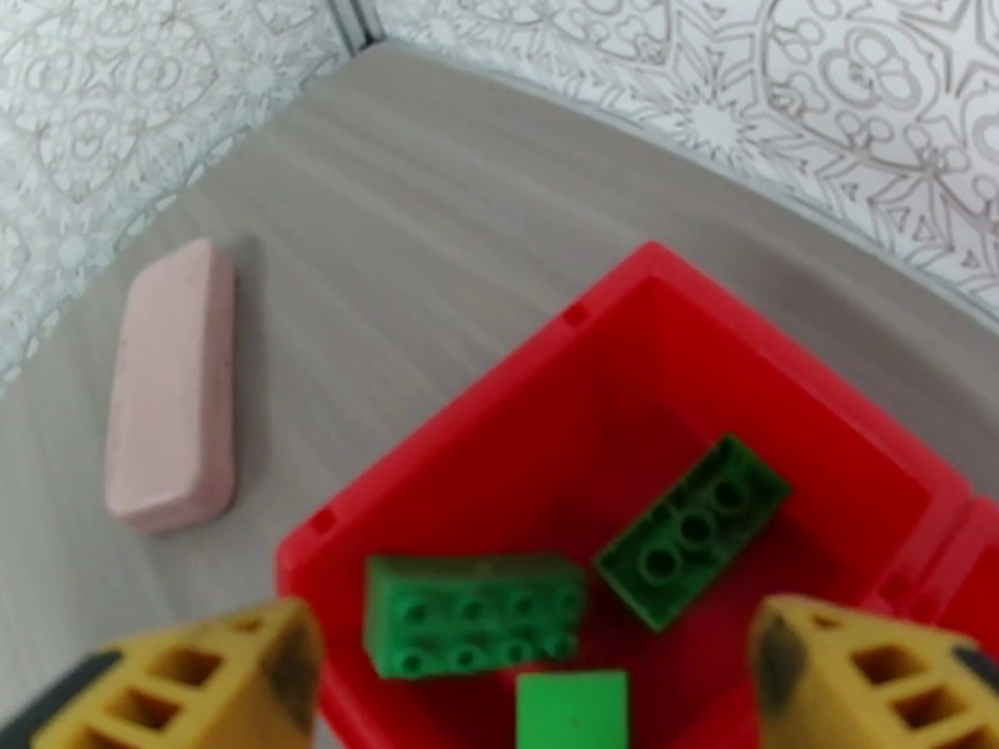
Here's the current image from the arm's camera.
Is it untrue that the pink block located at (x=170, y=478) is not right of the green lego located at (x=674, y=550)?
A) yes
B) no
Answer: B) no
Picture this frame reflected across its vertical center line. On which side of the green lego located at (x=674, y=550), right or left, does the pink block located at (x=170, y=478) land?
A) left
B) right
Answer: B) right
